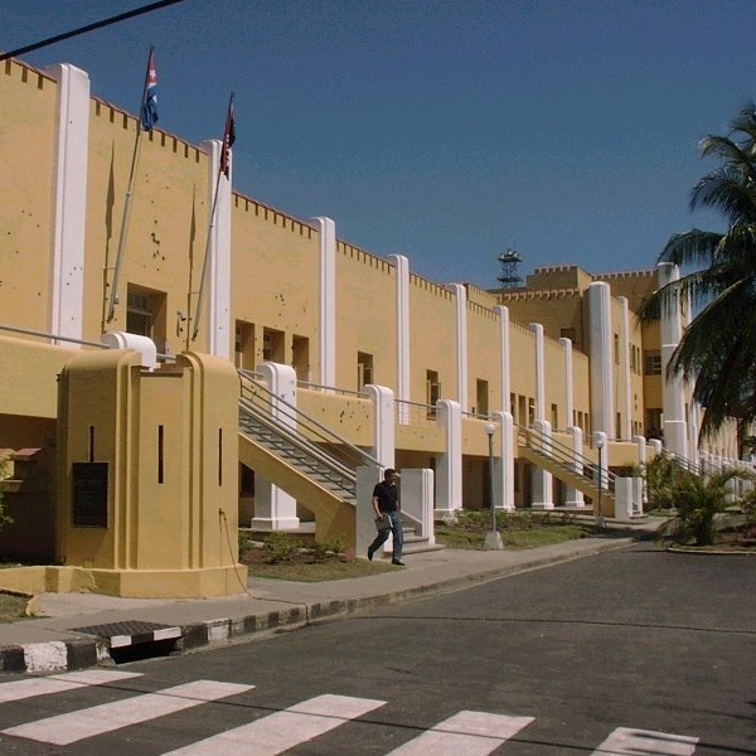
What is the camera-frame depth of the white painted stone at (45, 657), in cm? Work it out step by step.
Edges: (24, 657), (67, 657)
True size across the view ≈ 38.4 cm
Apparent size = 67 - 24 = 43 px
Focal length ≈ 1070 px
Depth = focal length * true size / apparent size = 1070 * 38.4 / 43 = 955.5 cm
